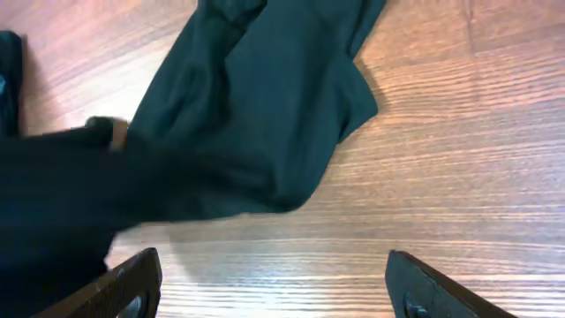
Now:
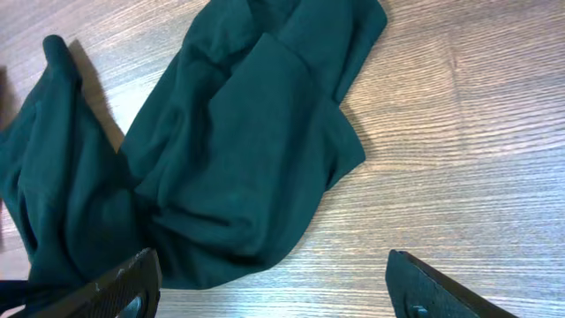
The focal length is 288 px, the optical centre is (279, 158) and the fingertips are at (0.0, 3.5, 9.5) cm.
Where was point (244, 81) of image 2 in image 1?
[259, 38]
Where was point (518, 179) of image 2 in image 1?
[530, 129]
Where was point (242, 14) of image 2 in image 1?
out of view
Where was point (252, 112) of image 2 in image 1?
[267, 69]
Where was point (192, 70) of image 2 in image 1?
[209, 27]
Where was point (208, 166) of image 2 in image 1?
[226, 124]
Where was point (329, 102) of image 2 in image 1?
[343, 57]
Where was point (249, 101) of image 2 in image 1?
[264, 58]
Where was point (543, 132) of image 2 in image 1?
[559, 80]
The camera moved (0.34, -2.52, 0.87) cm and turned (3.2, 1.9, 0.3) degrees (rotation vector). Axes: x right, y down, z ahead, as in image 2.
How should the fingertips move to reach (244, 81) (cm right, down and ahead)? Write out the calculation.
Match in image 1: (259, 38)
Lens distortion: small
With the camera's turn undone = (259, 38) rotated by (-3.2, -1.9, -0.3) degrees = (249, 56)
Parallax in y = 56 − 81 = -25 px
Pixels from centre = 56 − 158 = -102 px
Depth = (focal length × move down − pixels from centre × move ahead) / parallax = (288 × (-2.52) − (-102) × 0.87) / (-25) = (-725.76 − (-88.74)) / (-25) = -637.02 / (-25) = 25.5 cm
Right of the camera = (x − centre x) × depth / focal length = (244 − 279) × 25.5 / 288 = -3.1 cm
Down from the camera = (y − centre y) × depth / focal length = (81 − 158) × 25.5 / 288 = -6.8 cm
Offset = (right, down, depth) − fingertips = (-3.1, -6.8, 25.5) − (0.0, 3.5, 9.5) = (-3.1, -10.3, 16.0) cm
Between the fingers? no
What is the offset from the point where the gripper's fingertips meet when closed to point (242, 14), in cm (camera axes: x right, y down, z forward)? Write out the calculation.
Match in image 1: out of view, so can't triangulate
Estimated depth ≈ 26.8 cm
Right of the camera = (x − centre x) × depth / focal length = (242 − 279) × 26.8 / 288 = -3.4 cm
Down from the camera = (y − centre y) × depth / focal length = (14 − 158) × 26.8 / 288 = -13.4 cm
Offset = (right, down, depth) − fingertips = (-3.4, -13.4, 26.8) − (0.0, 3.5, 9.5) = (-3.4, -16.9, 17.3) cm
Between the fingers? no
